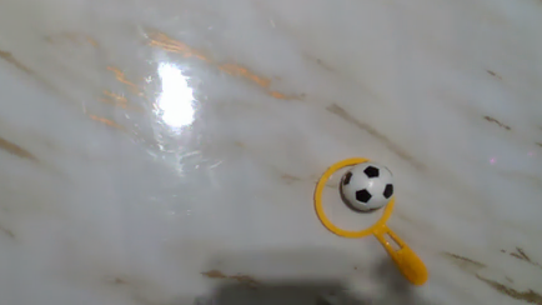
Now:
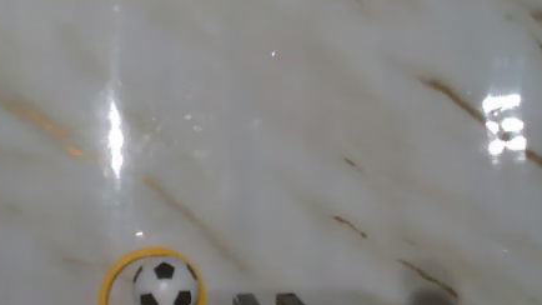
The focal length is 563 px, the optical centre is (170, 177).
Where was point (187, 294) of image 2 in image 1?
[391, 186]
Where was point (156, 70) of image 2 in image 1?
[331, 24]
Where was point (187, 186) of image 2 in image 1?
[367, 110]
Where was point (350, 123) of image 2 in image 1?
[487, 43]
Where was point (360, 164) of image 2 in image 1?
[498, 74]
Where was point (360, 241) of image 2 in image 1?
[505, 133]
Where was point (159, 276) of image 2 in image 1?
[369, 176]
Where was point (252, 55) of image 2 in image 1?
[404, 1]
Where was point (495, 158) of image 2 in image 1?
out of view
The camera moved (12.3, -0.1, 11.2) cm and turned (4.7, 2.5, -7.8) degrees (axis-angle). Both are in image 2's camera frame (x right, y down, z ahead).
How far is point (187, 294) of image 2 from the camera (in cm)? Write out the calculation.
Match in image 1: (391, 186)
Lens distortion: small
Without the rotation = (391, 186) rotated by (-4.7, -2.5, 7.8) degrees = (358, 260)
Parallax in x = 358 - 187 = 171 px
Pixels from centre = 358 - 170 = 188 px
Depth = (focal length * move right - pixels from centre * move ahead) / parallax = (563 * 12.3 - 188 * 11.2) / 171 = (6924.9 - 2105.6) / 171 = 4819.3 / 171 = 28.2 cm
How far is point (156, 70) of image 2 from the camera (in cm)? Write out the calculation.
Match in image 1: (331, 24)
Lens distortion: small
Without the rotation = (331, 24) rotated by (-4.7, -2.5, 7.8) degrees = (318, 95)
Parallax in x = 318 - 156 = 162 px
Pixels from centre = 318 - 170 = 148 px
Depth = (focal length * move right - pixels from centre * move ahead) / parallax = (563 * 12.3 - 148 * 11.2) / 162 = (6924.9 - 1657.6) / 162 = 5267.3 / 162 = 32.5 cm
